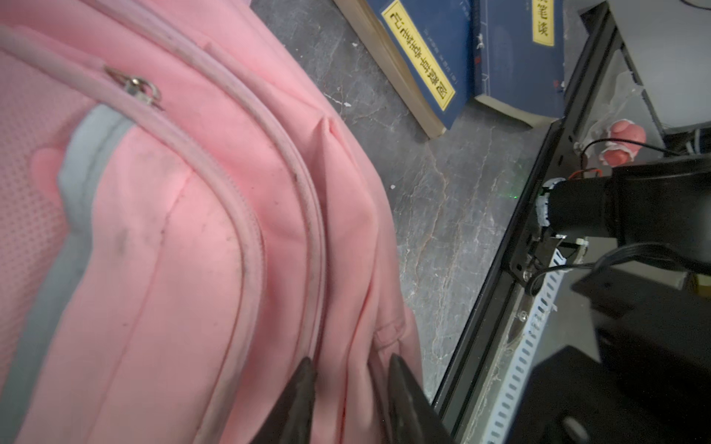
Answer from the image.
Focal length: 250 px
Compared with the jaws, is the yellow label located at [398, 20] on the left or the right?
right
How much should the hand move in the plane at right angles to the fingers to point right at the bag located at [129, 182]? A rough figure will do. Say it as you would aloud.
seven centimetres to the left; six centimetres up
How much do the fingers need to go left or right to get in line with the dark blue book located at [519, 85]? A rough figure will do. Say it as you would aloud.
eighteen centimetres to the right
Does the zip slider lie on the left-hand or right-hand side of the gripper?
left
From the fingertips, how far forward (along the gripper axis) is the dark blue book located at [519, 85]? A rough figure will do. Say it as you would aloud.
twenty-four centimetres
